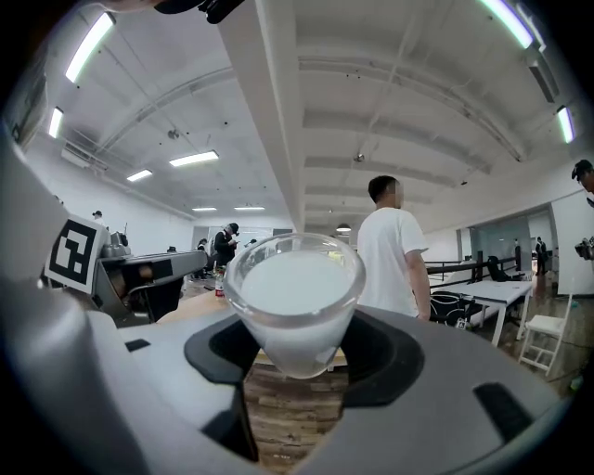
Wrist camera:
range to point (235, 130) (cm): 245
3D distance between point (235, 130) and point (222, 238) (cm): 235
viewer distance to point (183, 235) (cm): 549
